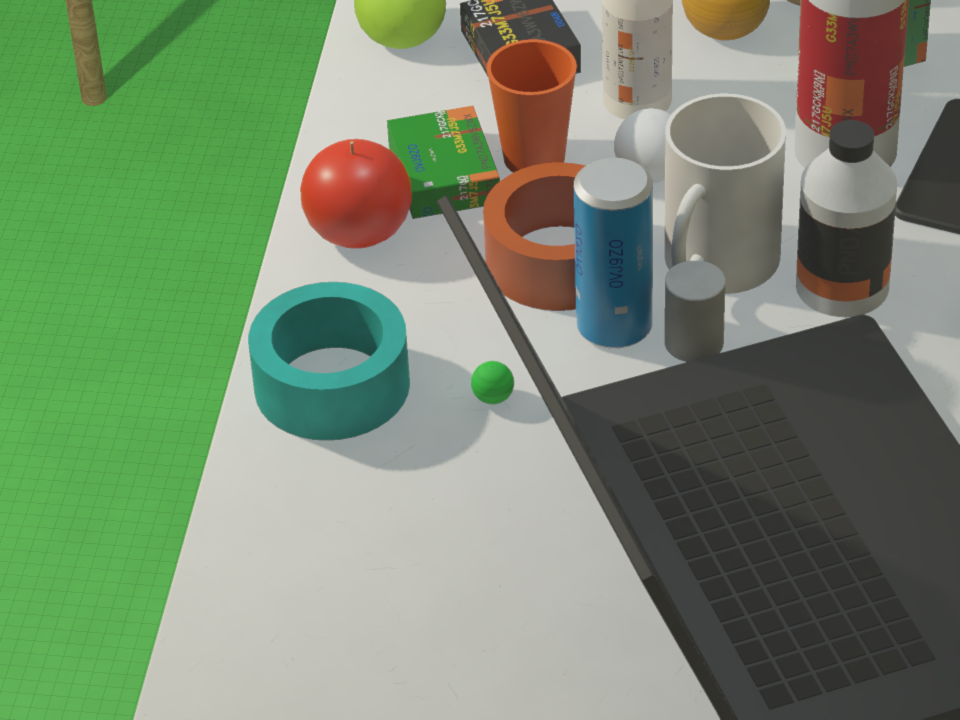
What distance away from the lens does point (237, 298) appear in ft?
9.994

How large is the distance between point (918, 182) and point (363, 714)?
24.49 inches

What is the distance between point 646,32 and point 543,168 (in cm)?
14.0

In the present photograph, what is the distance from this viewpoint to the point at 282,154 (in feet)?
10.537

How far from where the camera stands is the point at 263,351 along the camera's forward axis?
202.0 centimetres

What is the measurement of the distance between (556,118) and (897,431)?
0.364 m

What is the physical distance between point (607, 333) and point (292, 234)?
0.262m

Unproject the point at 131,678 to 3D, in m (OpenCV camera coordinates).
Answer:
(-0.311, 0.285, 2.681)

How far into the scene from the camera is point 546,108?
7.100ft

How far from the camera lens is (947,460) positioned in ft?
6.470

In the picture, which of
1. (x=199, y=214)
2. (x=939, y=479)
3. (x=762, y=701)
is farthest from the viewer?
(x=199, y=214)

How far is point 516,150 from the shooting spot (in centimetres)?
219.9

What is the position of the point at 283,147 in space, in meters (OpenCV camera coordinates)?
(-0.211, -0.228, 3.220)

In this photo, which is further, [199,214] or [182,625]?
[199,214]

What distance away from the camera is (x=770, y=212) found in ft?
6.831

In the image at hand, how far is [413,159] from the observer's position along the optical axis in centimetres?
219.6

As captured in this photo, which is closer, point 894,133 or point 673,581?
point 673,581

